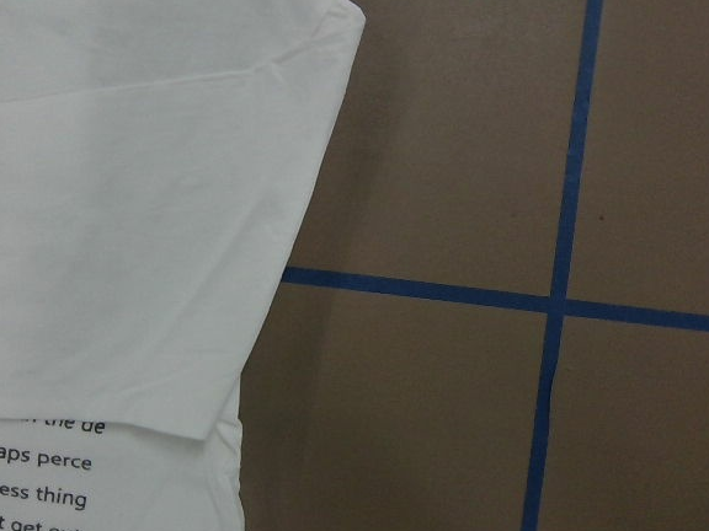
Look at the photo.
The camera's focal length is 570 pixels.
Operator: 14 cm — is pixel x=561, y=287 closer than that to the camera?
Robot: No.
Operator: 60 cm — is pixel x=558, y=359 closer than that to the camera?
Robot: Yes.
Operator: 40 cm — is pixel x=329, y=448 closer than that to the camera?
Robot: Yes.
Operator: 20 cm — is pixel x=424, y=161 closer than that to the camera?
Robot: No.
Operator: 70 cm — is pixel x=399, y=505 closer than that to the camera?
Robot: Yes.
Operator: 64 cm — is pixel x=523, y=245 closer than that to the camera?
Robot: Yes.
